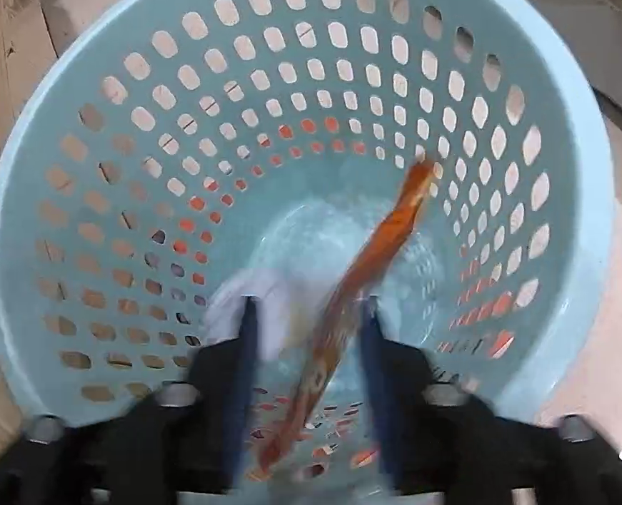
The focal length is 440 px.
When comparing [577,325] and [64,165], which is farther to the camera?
[64,165]

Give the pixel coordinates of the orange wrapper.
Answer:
(370, 264)

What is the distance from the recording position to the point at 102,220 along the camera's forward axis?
0.237 metres

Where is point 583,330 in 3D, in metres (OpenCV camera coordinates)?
(0.075, 0.024, 0.105)

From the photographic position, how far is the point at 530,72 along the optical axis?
0.475 ft

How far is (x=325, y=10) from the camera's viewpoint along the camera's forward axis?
221mm

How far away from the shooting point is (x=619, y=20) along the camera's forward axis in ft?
0.999

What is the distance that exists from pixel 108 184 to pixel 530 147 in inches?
8.87

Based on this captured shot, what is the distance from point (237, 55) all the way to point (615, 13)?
0.360m

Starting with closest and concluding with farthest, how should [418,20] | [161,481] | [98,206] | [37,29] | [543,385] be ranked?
[161,481], [543,385], [418,20], [98,206], [37,29]

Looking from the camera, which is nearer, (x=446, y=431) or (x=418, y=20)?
(x=446, y=431)

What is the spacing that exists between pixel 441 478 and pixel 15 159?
228mm

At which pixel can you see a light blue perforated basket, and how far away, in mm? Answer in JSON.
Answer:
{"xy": [85, 58], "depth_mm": 206}

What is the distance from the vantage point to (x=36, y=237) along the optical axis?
193 millimetres

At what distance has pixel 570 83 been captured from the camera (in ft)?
0.415

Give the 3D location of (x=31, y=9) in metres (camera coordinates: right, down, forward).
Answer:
(-0.571, -0.474, 0.658)

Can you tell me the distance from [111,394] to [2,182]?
119 mm

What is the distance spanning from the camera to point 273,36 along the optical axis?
0.813 feet

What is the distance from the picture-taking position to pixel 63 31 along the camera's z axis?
0.798 metres
